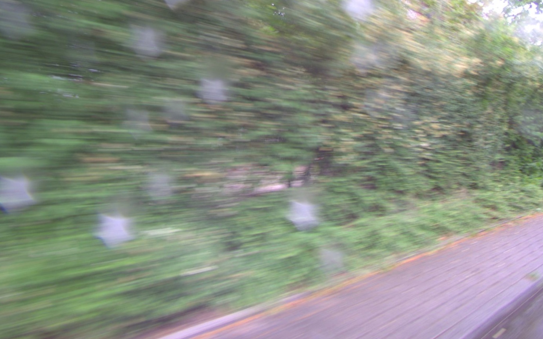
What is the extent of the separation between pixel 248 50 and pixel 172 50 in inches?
29.7

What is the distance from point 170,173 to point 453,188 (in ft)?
19.9

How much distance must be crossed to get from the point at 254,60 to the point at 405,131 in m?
3.06

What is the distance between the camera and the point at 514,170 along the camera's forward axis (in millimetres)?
9669

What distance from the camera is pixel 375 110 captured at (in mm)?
5344

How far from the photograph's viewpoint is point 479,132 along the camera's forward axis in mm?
7929

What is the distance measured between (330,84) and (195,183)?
7.54ft

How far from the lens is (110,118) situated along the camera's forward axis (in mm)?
2852

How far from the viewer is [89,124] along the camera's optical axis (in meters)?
2.72

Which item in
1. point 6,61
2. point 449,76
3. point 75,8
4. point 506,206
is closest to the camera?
point 6,61

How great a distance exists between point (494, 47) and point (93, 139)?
22.4 feet

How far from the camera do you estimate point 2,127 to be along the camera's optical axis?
2.41m

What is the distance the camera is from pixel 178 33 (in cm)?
306

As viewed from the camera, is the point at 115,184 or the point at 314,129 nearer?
the point at 115,184

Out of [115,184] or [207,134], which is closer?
[115,184]

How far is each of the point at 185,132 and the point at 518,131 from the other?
935 centimetres

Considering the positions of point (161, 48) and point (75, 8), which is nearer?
point (75, 8)

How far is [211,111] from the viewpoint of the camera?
348 cm

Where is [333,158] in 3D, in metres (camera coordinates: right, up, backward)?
(0.77, 0.14, -4.92)

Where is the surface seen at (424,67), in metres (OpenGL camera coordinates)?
(2.40, 1.54, -6.14)

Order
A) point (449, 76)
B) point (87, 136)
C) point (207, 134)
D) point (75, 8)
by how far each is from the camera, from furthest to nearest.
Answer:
point (449, 76) → point (207, 134) → point (87, 136) → point (75, 8)

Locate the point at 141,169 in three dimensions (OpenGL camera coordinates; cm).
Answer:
(-101, 0, -302)

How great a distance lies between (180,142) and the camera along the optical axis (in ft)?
11.0
